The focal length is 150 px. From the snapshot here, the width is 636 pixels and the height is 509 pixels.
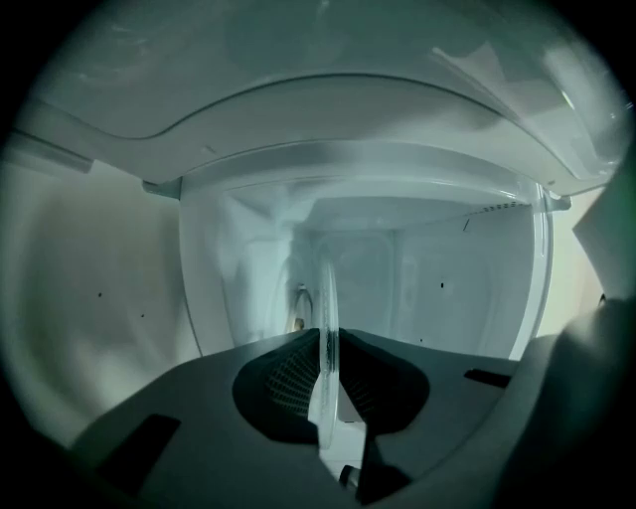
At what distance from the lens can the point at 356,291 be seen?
0.944 ft

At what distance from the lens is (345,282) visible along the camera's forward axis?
28.8cm

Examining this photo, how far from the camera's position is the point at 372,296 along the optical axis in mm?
286

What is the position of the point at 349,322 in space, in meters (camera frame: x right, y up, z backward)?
(0.055, -0.145, -0.291)

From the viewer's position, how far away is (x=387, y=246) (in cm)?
27.9

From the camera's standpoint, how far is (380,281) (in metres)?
0.283

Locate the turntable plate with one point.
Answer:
(326, 289)

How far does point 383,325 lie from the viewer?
0.936 ft

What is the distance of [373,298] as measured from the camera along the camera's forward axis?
28.6 cm

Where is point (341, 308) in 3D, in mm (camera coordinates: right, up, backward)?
(38, -114, -292)

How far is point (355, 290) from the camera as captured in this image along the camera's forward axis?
11.32 inches
